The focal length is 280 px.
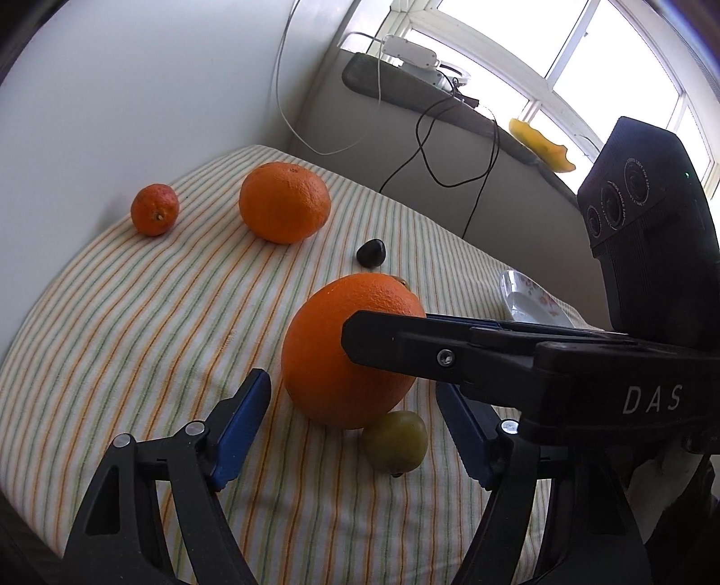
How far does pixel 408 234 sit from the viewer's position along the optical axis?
0.30m

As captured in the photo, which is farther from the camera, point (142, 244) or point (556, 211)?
point (556, 211)

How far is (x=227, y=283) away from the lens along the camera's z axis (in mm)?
158

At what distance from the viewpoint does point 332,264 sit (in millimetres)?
215

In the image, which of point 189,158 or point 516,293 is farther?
point 516,293

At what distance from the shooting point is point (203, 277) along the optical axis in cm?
15.3

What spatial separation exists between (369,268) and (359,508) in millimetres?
181

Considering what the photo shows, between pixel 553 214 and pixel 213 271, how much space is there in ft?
2.13

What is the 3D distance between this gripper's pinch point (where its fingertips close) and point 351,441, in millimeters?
36

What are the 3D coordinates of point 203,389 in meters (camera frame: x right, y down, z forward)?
(-0.070, 0.042, 0.110)

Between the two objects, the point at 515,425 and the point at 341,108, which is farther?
the point at 341,108

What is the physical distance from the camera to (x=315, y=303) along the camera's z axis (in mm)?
107

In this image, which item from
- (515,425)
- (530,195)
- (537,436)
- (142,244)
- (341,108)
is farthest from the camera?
(530,195)

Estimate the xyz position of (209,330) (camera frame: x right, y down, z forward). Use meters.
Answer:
(-0.077, 0.017, 0.133)

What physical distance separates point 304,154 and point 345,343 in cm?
50.8

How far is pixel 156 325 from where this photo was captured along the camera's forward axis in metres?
0.12

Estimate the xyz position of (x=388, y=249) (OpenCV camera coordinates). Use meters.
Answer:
(0.032, -0.049, 0.266)

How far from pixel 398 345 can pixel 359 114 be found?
49.4cm

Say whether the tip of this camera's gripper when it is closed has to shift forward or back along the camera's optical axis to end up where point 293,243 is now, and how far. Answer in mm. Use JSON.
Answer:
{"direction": "forward", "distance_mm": 84}

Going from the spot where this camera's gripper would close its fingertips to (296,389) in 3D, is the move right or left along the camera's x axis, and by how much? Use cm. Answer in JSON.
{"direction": "left", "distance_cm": 2.3}

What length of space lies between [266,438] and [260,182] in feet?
0.53

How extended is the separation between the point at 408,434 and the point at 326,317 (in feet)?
0.21

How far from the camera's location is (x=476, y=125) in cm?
40.3

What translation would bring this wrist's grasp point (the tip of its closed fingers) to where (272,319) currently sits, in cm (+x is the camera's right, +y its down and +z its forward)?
(-4.8, -2.3, 2.5)

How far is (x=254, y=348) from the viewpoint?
0.454 feet

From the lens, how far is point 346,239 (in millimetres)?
248

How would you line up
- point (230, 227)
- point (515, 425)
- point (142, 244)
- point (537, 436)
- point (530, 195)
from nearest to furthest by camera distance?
point (537, 436) < point (515, 425) < point (142, 244) < point (230, 227) < point (530, 195)
